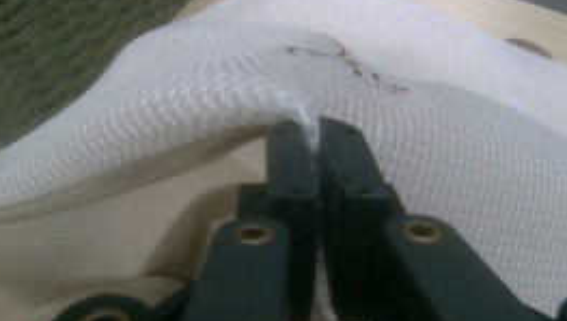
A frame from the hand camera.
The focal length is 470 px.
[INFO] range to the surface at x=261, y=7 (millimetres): 406
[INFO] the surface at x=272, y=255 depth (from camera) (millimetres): 67
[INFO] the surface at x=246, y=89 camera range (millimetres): 123
